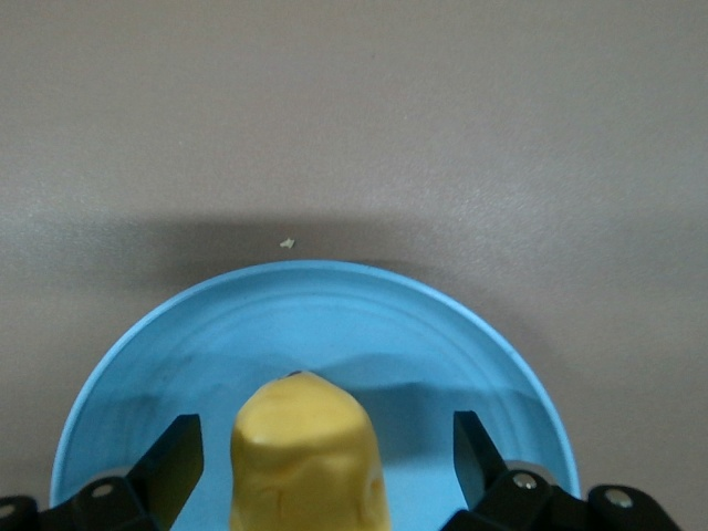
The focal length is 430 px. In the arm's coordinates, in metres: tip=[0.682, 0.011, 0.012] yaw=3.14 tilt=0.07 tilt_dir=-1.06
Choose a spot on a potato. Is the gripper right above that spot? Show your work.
Potato: at (308, 458)
Where the gripper would land: (328, 423)
Offset right in the image ~ -0.005 m
Offset up in the image ~ -0.002 m
Image right, in the arm's axes = (cos(yaw), sin(yaw)) = (cos(3.14), sin(3.14)) = (-1.000, 0.002)
Image up, in the arm's axes = (-sin(yaw), cos(yaw)) = (-0.002, -1.000)
Move = offset right * image right + offset up * image up = -0.005 * (-1.000, 0.002) + (-0.002) * (-0.002, -1.000) = (0.005, 0.002) m
Target = tip + move = (0.682, 0.011) + (0.005, 0.002) = (0.687, 0.013) m
Distance to move = sqrt(0.005**2 + 0.002**2) = 0.005 m
Lined up (within 0.02 m)? 0.005 < 0.02, so yes
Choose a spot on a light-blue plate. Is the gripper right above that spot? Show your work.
Light-blue plate: at (332, 315)
Where the gripper would land: (328, 423)
Offset right in the image ~ 0.001 m
Offset up in the image ~ 0.040 m
Image right, in the arm's axes = (cos(yaw), sin(yaw)) = (cos(3.14), sin(3.14)) = (-1.000, 0.002)
Image up, in the arm's axes = (-sin(yaw), cos(yaw)) = (-0.002, -1.000)
Move = offset right * image right + offset up * image up = 0.001 * (-1.000, 0.002) + 0.040 * (-0.002, -1.000) = (-0.001, -0.040) m
Target = tip + move = (0.682, 0.011) + (-0.001, -0.040) = (0.681, -0.029) m
Distance to move = sqrt((-0.001)**2 + (-0.040)**2) = 0.040 m
Lined up (within 0.02 m)? 0.040 >= 0.02, so no
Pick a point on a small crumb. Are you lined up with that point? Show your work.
Small crumb: at (288, 241)
Where the gripper would land: (328, 423)
Offset right in the image ~ -0.017 m
Offset up in the image ~ 0.070 m
Image right, in the arm's axes = (cos(yaw), sin(yaw)) = (cos(3.14), sin(3.14)) = (-1.000, 0.002)
Image up, in the arm's axes = (-sin(yaw), cos(yaw)) = (-0.002, -1.000)
Move = offset right * image right + offset up * image up = -0.017 * (-1.000, 0.002) + 0.070 * (-0.002, -1.000) = (0.017, -0.070) m
Target = tip + move = (0.682, 0.011) + (0.017, -0.070) = (0.699, -0.059) m
Distance to move = sqrt(0.017**2 + (-0.070)**2) = 0.072 m
Lined up (within 0.02 m)? 0.072 >= 0.02, so no
